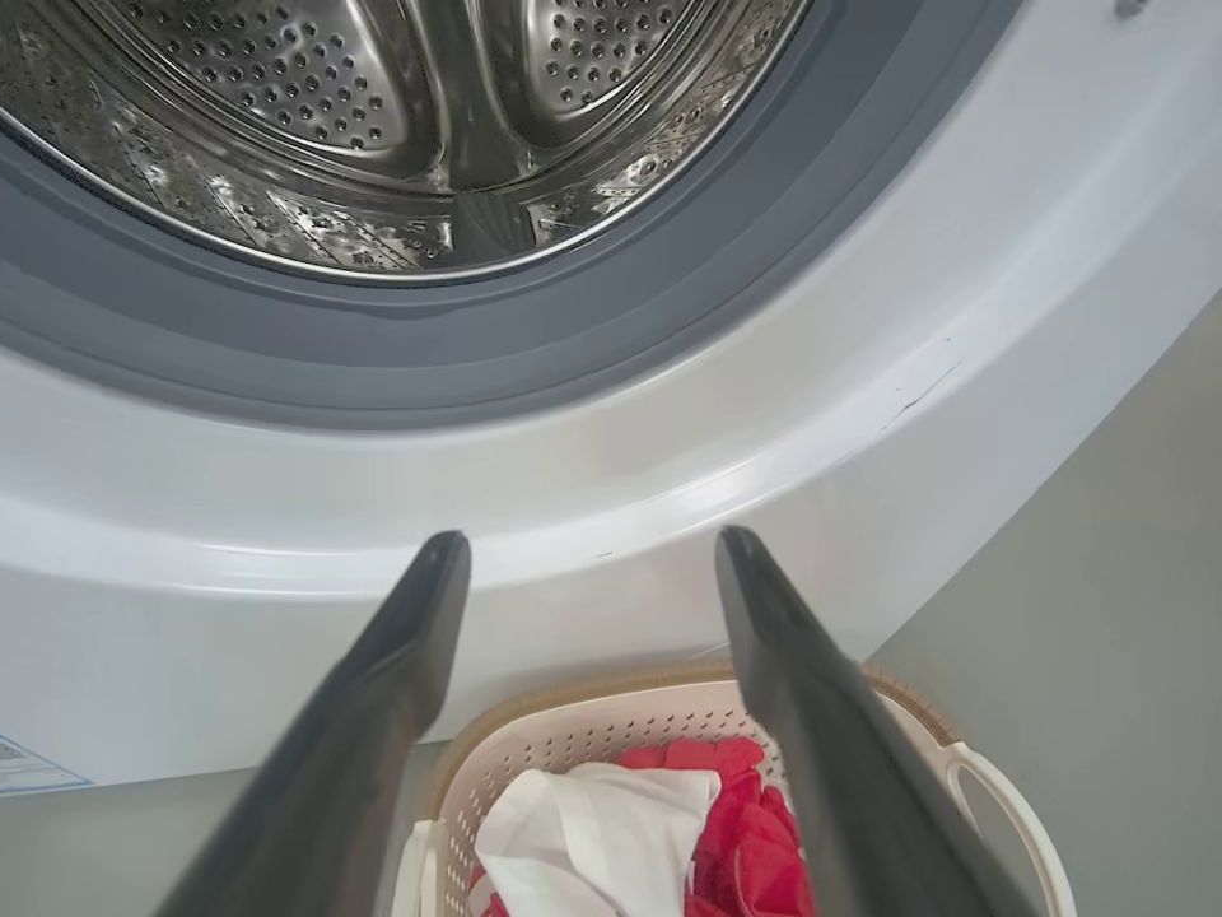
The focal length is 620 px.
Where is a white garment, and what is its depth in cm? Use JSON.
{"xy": [587, 832], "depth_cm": 28.6}
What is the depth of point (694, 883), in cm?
33.3
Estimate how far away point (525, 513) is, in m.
0.279
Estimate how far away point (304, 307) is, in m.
0.234
